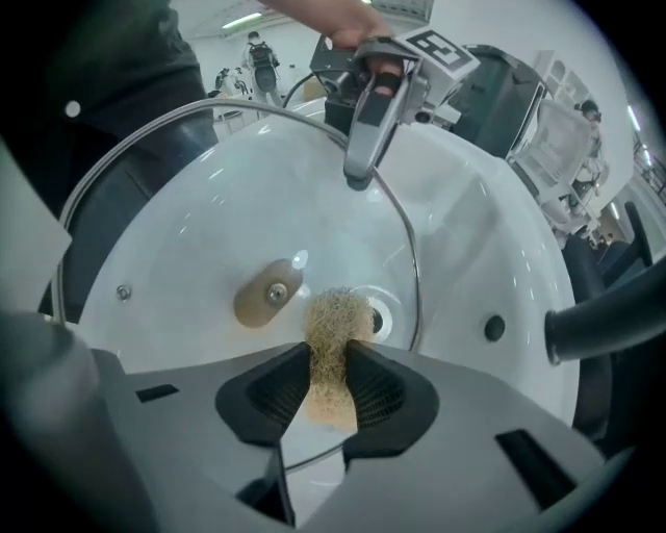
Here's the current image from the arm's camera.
The depth of the spot at pixel (446, 143) is 18.8 centimetres.
The range from the camera to the spot at pixel (439, 168) is 19.1 centimetres.
Along the camera's viewing axis, the spot at pixel (423, 182) is 21.2 centimetres out.
The estimated distance from the spot at pixel (424, 213) to the spot at pixel (446, 143) is 13.4 centimetres.
A string stretched from the spot at pixel (439, 168) to the spot at pixel (411, 152) would measure 5.0 centimetres.
